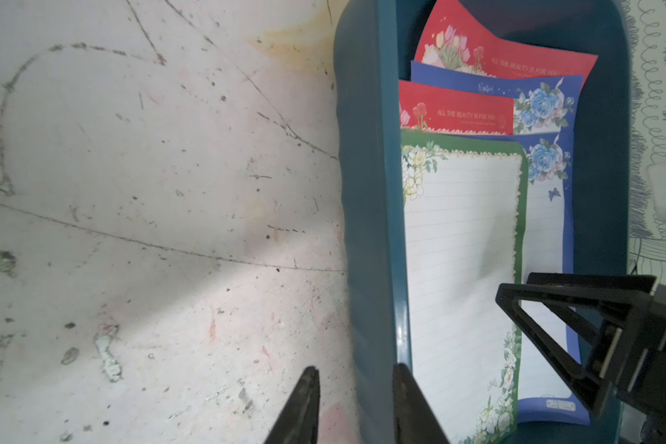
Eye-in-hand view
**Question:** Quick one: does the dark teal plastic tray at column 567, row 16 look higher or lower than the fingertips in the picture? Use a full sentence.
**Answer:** The dark teal plastic tray at column 567, row 16 is higher in the picture.

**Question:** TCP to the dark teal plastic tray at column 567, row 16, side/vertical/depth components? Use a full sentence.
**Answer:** Along the gripper's own axes, the dark teal plastic tray at column 567, row 16 is offset from the fingertips by 6.2 in right, 4.9 in up and 7.4 in forward.

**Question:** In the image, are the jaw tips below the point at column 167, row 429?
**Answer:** No.

